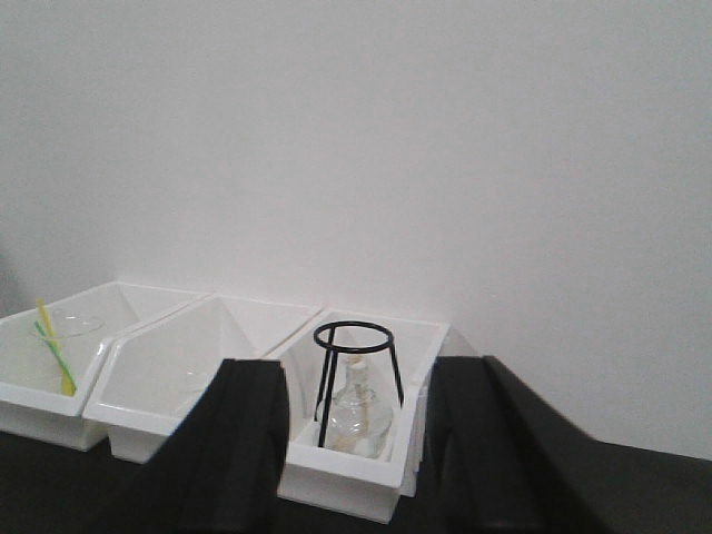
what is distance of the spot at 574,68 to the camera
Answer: 22.0 in
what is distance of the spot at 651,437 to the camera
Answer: 23.5 in
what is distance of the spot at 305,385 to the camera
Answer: 23.8 in
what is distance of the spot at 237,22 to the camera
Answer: 25.8 in
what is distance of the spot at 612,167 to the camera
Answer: 22.2 in
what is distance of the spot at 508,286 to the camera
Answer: 24.2 in
